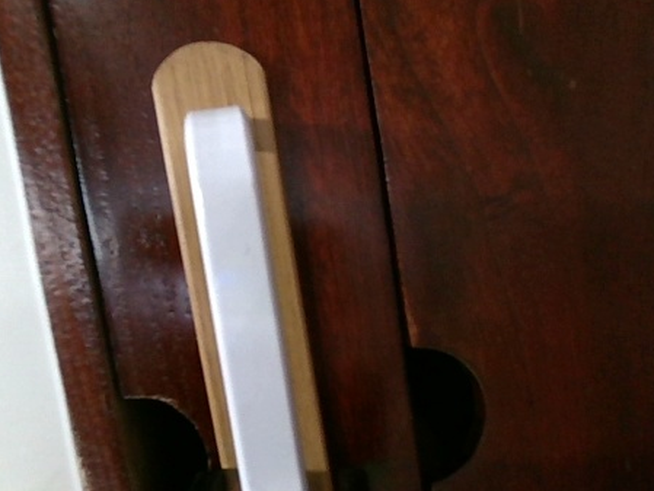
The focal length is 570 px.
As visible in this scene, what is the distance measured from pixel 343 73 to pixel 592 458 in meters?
0.131

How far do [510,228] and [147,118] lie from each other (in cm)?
10.1

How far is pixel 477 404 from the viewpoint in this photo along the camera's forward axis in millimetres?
159

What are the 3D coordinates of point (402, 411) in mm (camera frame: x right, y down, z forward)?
(21, 47, 157)

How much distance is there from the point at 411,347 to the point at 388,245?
29 mm

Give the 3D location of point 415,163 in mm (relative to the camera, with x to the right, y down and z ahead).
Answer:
(24, -22, 155)

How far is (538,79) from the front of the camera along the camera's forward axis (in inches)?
6.18

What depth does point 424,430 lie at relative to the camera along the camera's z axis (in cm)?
15.7

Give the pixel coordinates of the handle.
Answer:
(235,299)

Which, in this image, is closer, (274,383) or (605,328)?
(274,383)

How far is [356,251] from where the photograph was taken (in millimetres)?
154

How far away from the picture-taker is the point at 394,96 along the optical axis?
0.503ft

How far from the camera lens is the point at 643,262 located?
0.163m

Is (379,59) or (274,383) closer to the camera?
(274,383)

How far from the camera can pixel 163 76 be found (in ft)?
0.477

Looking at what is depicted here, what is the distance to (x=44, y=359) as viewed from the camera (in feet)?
0.478

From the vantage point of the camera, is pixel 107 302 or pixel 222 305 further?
pixel 107 302

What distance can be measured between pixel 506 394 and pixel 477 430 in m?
0.013
